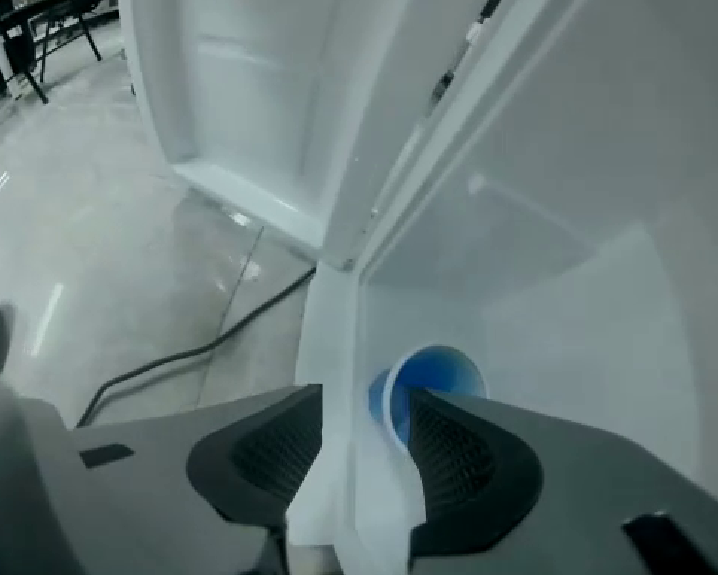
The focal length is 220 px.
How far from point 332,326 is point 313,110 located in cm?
21.3

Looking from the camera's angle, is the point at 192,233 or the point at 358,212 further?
the point at 192,233

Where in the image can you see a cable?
(176, 356)

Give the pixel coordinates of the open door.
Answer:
[252,43]

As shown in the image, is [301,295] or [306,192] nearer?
[306,192]

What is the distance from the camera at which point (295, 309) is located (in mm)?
305

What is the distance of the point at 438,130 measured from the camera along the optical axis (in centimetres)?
11.1

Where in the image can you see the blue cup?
(432, 377)

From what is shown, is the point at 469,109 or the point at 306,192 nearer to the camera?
the point at 469,109

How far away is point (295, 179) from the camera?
22.1 centimetres

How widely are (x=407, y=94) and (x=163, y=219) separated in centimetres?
37.9

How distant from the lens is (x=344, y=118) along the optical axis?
0.488 feet

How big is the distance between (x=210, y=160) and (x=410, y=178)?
0.892 ft

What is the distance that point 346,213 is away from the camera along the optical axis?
196 millimetres

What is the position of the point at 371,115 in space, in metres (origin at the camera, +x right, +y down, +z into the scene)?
(0.007, -0.107, 0.118)

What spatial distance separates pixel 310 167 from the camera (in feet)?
0.662

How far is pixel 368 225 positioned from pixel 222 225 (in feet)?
0.803

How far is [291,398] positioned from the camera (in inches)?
3.21

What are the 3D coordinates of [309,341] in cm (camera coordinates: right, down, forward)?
(-5.6, 6.1, 24.8)

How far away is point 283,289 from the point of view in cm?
30.8
